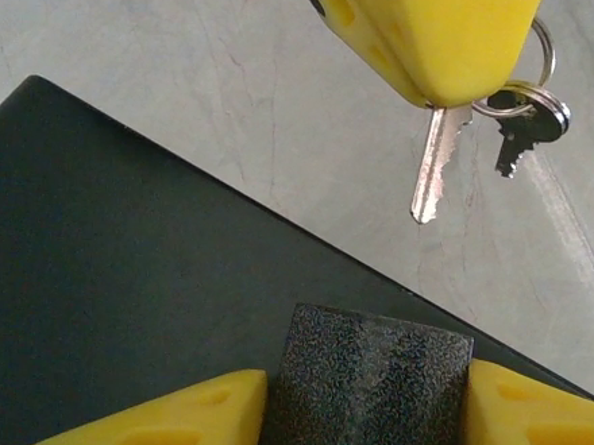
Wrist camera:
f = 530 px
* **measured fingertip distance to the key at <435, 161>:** 43 mm
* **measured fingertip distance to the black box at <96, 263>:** 61 mm
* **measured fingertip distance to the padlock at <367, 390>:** 12 mm
